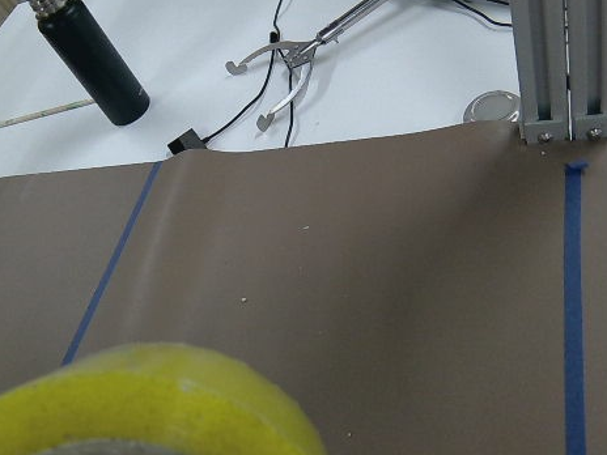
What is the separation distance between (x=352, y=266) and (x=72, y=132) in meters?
0.653

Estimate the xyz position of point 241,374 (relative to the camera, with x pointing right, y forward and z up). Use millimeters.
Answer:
(-14, 135, -33)

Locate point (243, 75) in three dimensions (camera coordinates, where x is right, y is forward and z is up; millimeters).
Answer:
(-86, 872, 220)

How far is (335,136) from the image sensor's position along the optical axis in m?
0.724

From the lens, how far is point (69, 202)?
2.160 feet

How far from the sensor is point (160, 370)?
114 millimetres

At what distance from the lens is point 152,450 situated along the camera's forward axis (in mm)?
111

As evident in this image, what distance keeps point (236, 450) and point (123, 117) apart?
2.810 feet

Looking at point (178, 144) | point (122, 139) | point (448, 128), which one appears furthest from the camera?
point (122, 139)

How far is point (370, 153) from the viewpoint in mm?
535

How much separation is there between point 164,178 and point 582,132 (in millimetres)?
384

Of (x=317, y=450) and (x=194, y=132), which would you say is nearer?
(x=317, y=450)

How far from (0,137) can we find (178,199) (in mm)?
608

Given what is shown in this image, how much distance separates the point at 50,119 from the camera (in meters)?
1.000

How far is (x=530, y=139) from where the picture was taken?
47.0cm

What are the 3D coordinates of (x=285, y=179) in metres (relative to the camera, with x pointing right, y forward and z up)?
(-0.016, 0.554, 0.044)

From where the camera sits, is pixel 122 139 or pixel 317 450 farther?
pixel 122 139

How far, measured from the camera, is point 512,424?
35.7 centimetres

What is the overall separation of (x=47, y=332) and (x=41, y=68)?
759 mm

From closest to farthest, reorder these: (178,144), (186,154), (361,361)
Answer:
(361,361) < (186,154) < (178,144)

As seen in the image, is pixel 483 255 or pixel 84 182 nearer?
pixel 483 255

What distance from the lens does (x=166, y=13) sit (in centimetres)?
107.8

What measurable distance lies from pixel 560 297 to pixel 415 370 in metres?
0.103
